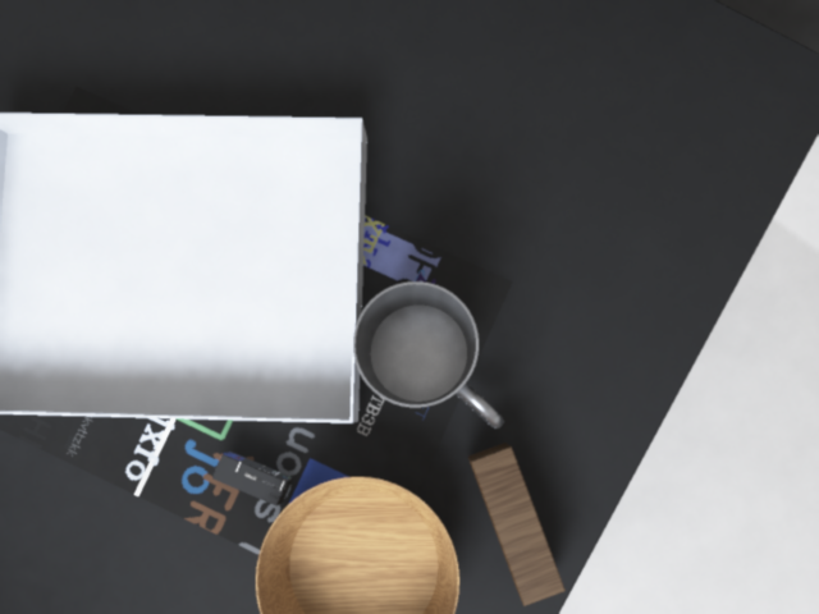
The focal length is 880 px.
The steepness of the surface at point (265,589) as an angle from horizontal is 80°.
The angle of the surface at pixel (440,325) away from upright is 90°.
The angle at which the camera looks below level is 84°.
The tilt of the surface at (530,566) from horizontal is 0°.
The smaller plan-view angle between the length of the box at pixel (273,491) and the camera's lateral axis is 22°.
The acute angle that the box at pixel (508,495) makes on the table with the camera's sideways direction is 70°.
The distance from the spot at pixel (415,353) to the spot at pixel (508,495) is 0.139 m.
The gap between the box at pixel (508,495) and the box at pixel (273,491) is 0.141 m.
